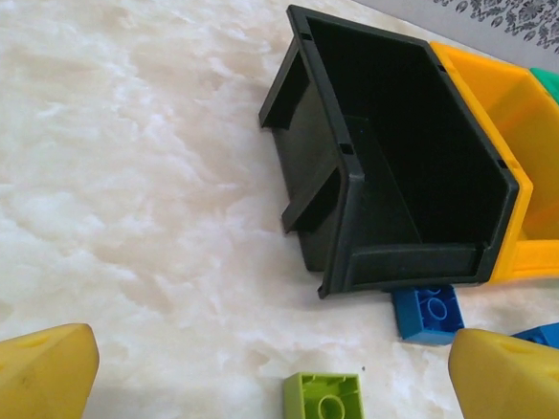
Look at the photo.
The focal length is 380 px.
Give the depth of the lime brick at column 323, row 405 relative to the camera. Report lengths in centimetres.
17.8
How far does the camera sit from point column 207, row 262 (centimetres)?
21.1
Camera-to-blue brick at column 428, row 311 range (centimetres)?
22.4
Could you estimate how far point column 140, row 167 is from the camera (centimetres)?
22.9
